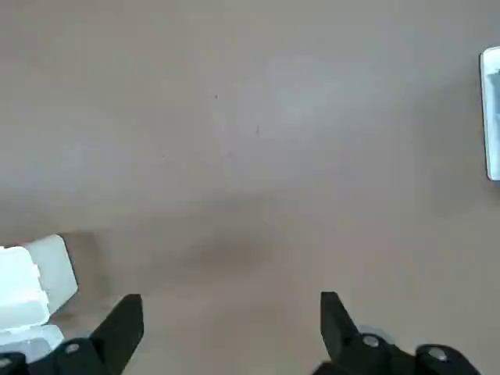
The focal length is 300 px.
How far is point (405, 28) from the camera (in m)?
0.54
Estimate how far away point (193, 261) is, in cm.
61.9
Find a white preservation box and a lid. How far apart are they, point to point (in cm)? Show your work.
White preservation box: pixel (37, 276), depth ~ 52.7 cm
Lid: pixel (23, 298), depth ~ 50.9 cm
Difference in the image plane ~ 3.3 cm
Depth difference = 52.7 - 50.9 = 1.8 cm
Straight-line distance = sqrt(difference in the image plane**2 + depth difference**2) = sqrt(3.3**2 + 1.8**2) = 3.8 cm
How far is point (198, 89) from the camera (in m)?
0.57
